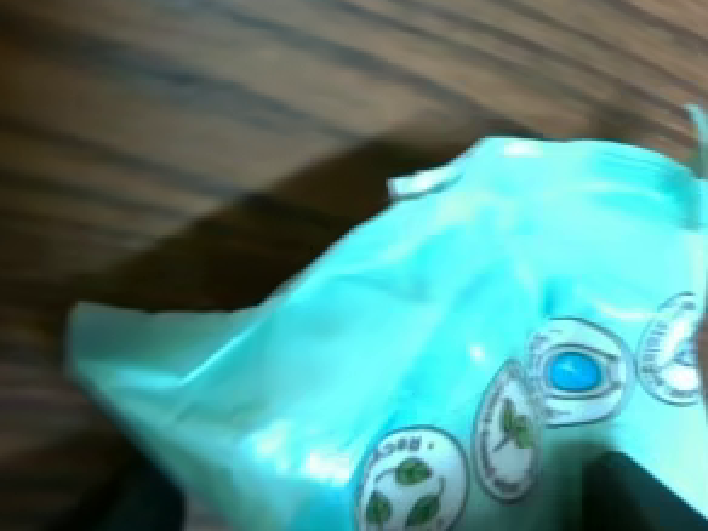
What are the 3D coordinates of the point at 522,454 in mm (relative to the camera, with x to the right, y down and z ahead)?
(18, 21, 87)

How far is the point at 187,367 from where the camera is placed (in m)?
0.083

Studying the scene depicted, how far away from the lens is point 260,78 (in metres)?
0.090

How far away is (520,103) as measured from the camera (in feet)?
0.342

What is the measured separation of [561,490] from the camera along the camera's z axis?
9.0cm

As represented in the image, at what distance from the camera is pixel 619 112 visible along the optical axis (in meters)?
0.111

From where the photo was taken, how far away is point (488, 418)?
0.280ft

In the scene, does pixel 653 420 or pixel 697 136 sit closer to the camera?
pixel 653 420

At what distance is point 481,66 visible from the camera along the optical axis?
0.100 meters

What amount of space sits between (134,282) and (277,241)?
1.7cm

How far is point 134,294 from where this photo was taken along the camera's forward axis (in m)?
0.092

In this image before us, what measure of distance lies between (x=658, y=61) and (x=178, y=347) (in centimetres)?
7.9

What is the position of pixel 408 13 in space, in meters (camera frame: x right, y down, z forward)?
(0.007, -0.031, 0.094)

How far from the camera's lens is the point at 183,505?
102 mm

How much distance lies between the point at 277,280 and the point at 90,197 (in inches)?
0.96

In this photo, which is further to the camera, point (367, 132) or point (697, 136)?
point (697, 136)

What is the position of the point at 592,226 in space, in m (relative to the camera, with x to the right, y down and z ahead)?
(0.029, -0.005, 0.094)

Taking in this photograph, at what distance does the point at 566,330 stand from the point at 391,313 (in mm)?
22

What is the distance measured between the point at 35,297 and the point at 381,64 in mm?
48

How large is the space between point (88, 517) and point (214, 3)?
5.4 cm
